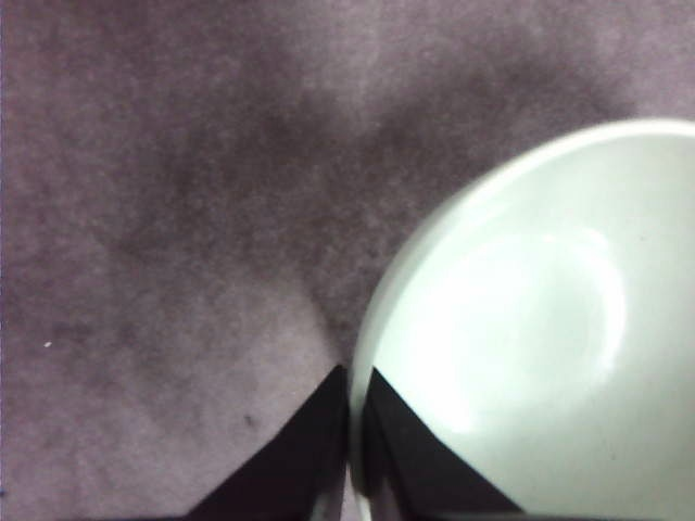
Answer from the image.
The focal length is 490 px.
Question: In this photo, does the bowl at column 521, row 359 lie less than 8 cm from the point the shot was taken from?
Answer: No

Question: Distance of the spot at pixel column 90, row 435 from camera < 30 cm?
Answer: Yes

Question: How far is the spot at pixel column 187, row 363 from me, looking through this camera in cm?
Answer: About 15.3 cm

Question: Is it more than 30 cm from the camera to the spot at pixel column 7, row 480?
Answer: No

